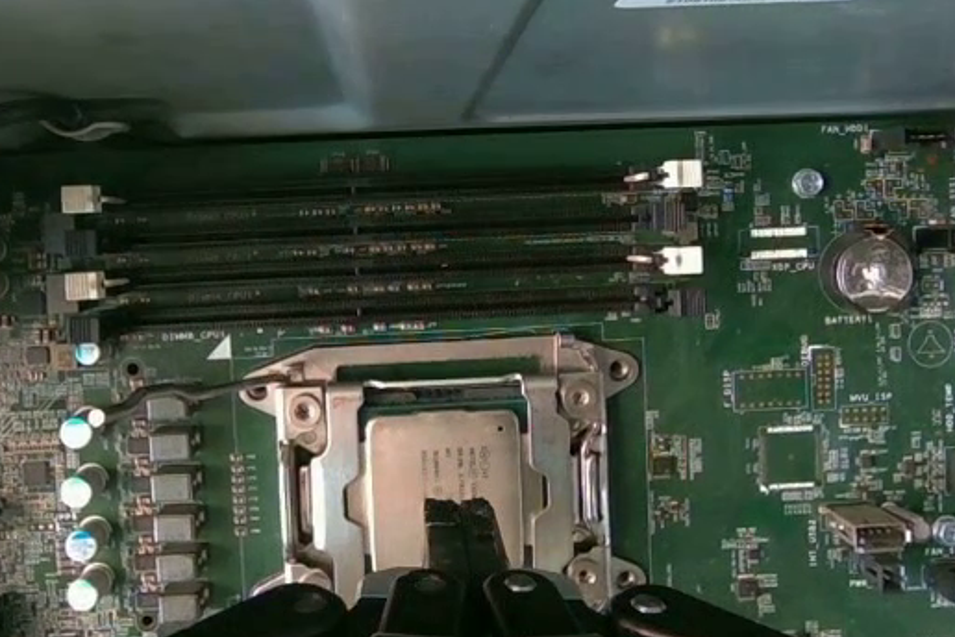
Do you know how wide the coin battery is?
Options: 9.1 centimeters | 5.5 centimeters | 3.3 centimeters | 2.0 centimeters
2.0 centimeters
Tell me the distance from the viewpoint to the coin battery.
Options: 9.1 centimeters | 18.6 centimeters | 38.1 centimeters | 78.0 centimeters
18.6 centimeters
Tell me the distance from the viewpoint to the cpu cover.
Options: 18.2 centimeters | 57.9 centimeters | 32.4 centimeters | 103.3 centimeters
18.2 centimeters
